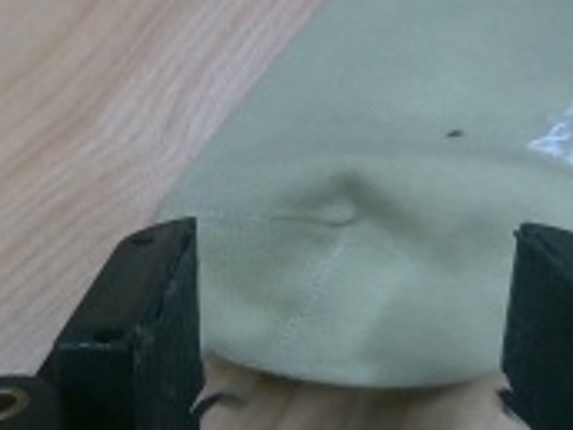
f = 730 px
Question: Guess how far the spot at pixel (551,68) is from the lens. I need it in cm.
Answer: 15.3

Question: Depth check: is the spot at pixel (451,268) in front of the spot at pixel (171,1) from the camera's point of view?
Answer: Yes.

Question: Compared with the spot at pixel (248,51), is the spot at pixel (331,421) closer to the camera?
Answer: Yes.

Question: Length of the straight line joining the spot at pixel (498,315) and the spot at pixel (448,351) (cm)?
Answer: 1.1

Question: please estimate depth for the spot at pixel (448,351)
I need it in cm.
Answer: 12.3

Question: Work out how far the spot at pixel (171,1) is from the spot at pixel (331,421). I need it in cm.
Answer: 9.8

